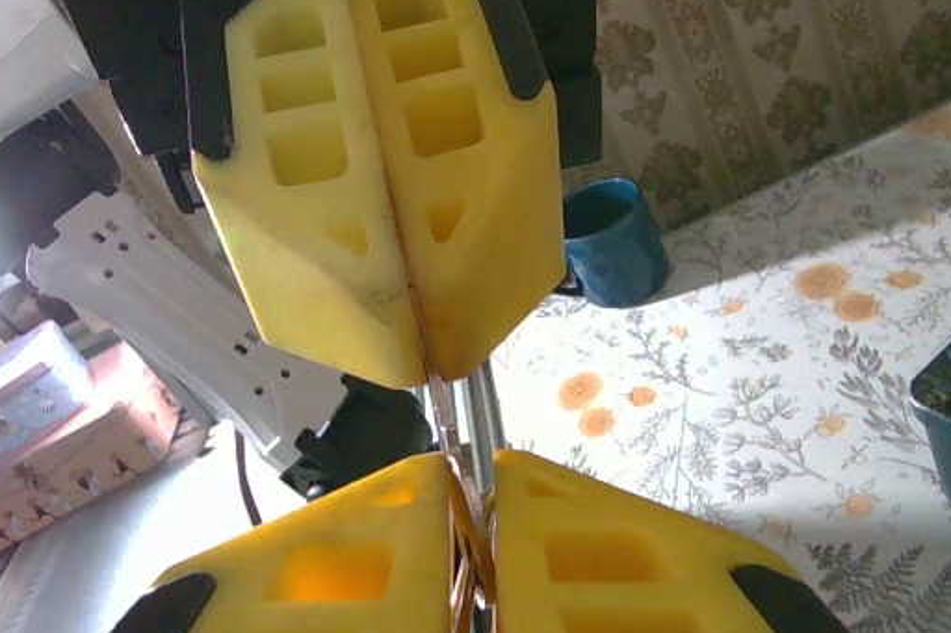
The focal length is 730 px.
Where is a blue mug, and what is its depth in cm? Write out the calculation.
Position in the image: (617, 260)
Edge pixels: (610, 307), (621, 179)
Apparent size = √((621 - 610)² + (307 - 179)²) = 128 px
Real size ≈ 11.2 cm
Depth = focal length · real size / apparent size = 730 · 11.2 / 128 = 63.9 cm
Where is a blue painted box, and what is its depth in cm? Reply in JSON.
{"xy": [36, 385], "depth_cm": 74.7}
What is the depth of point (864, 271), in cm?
53.6
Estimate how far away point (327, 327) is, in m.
0.095
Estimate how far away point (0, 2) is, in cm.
27.9
